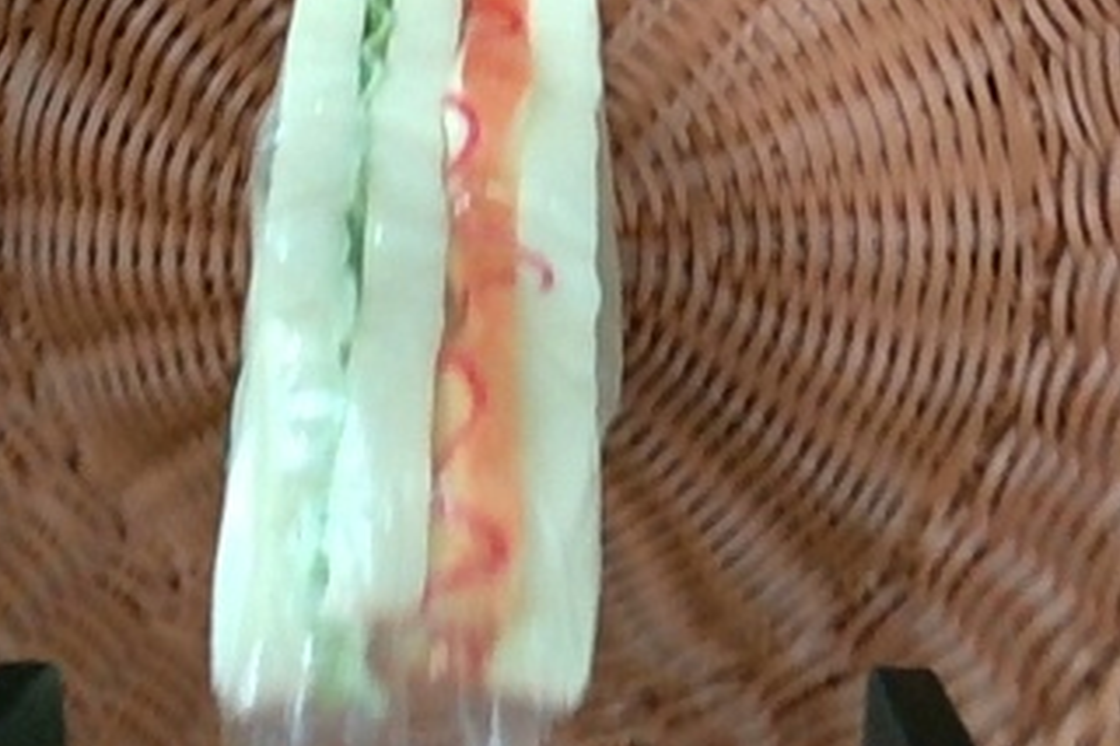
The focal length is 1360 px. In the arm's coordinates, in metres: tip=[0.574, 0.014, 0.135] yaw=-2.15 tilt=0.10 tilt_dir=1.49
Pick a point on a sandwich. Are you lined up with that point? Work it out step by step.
Sandwich: at (425, 316)
Going straight down, the gripper lands at: (485, 655)
Gap right in the image ≈ -0.012 m
Gap up in the image ≈ 0.038 m
Image right, in the arm's axes = (cos(yaw), sin(yaw)) = (cos(-2.15), sin(-2.15)) = (-0.547, -0.837)
Image up, in the arm's axes = (-sin(yaw), cos(yaw)) = (0.837, -0.547)
Move = gap right × image right + gap up × image up = -0.012 × (-0.547, -0.837) + 0.038 × (0.837, -0.547) = (0.038, -0.011) m
Target = tip + move = (0.574, 0.014) + (0.038, -0.011) = (0.612, 0.003) m
Distance to move = √(0.038² + (-0.011)²) = 0.040 m
Lined up (within 0.02 m)? 0.040 ≥ 0.02, so no
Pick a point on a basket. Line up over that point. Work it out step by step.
Basket: at (1023, 96)
Going straight down, the gripper lands at: (485, 655)
Gap right in the image ≈ 0.090 m
Gap up in the image ≈ 0.060 m
Image right, in the arm's axes = (cos(yaw), sin(yaw)) = (cos(-2.15), sin(-2.15)) = (-0.547, -0.837)
Image up, in the arm's axes = (-sin(yaw), cos(yaw)) = (0.837, -0.547)
Move = gap right × image right + gap up × image up = 0.090 × (-0.547, -0.837) + 0.060 × (0.837, -0.547) = (0.001, -0.108) m
Target = tip + move = (0.574, 0.014) + (0.001, -0.108) = (0.575, -0.094) m
Distance to move = √(0.001² + (-0.108)²) = 0.108 m
Lined up before the move (within 0.02 m)? 0.108 ≥ 0.02, so no
